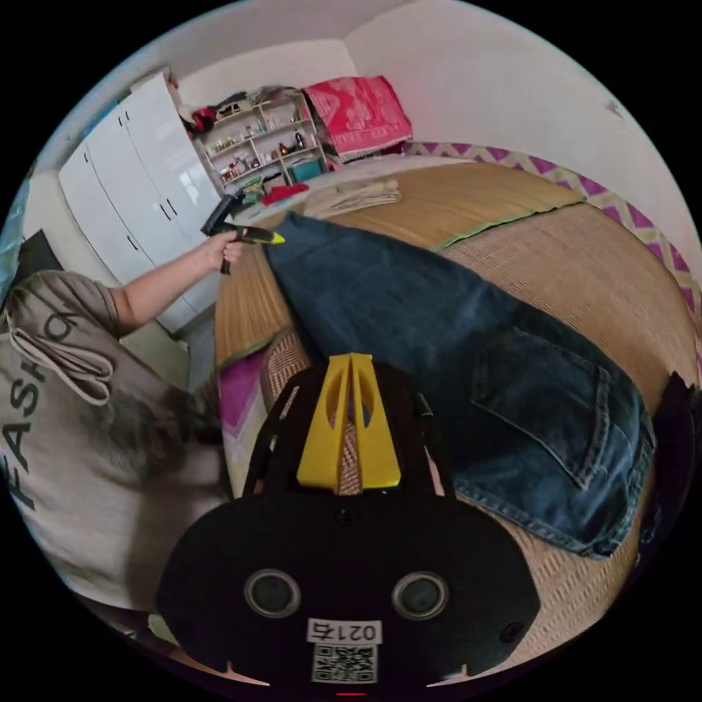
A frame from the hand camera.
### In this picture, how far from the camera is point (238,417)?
I'd estimate 29.8 centimetres.

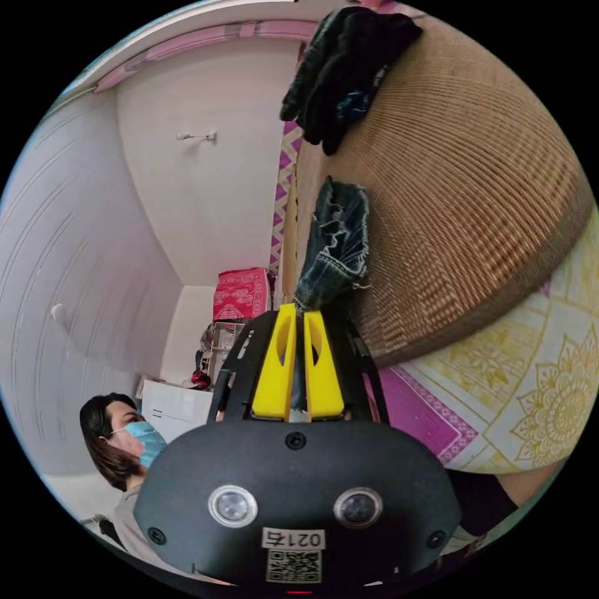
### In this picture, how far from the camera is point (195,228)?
I'd estimate 273.7 centimetres.

